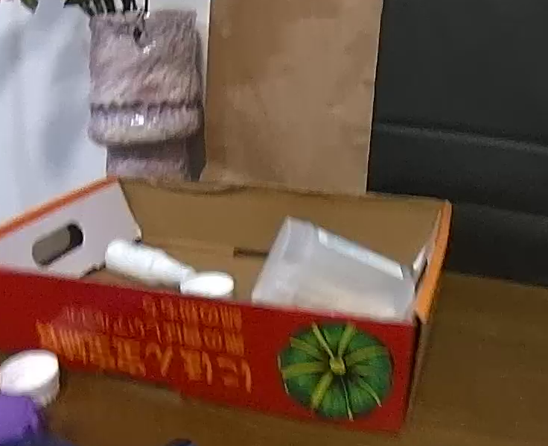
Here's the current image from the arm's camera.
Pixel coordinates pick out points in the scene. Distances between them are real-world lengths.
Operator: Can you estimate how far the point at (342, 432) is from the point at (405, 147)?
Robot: 11.3in.
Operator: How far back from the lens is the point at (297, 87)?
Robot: 22.0in.
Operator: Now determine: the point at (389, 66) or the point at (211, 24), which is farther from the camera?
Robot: The point at (211, 24).
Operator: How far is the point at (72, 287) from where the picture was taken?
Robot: 12.3in.
